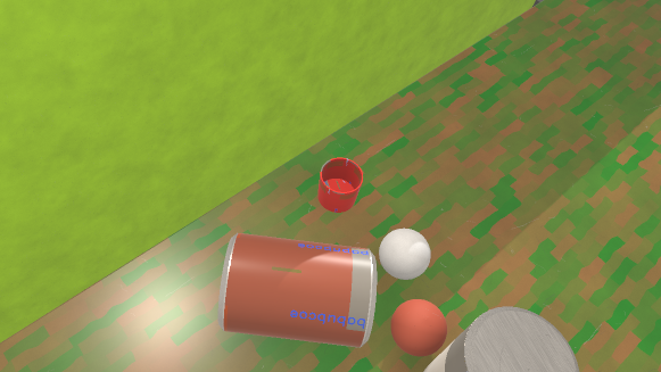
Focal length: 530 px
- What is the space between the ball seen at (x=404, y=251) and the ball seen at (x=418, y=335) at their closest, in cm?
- 2.0 cm
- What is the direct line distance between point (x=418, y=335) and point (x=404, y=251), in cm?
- 6.6 cm
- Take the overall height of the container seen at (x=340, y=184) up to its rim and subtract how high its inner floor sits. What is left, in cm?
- 3.1 cm
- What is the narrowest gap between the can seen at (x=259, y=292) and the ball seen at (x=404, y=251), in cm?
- 1.6 cm
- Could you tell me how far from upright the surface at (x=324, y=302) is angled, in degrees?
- 58 degrees
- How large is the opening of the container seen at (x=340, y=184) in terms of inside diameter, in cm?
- 3.6 cm
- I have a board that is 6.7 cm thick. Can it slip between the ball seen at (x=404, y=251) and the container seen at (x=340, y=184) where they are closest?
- nope
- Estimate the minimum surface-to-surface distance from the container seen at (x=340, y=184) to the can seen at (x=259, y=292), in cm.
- 5.6 cm
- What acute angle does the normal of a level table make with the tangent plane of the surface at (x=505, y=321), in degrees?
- 90 degrees
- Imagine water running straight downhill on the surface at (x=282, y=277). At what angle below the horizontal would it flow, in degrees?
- 11 degrees
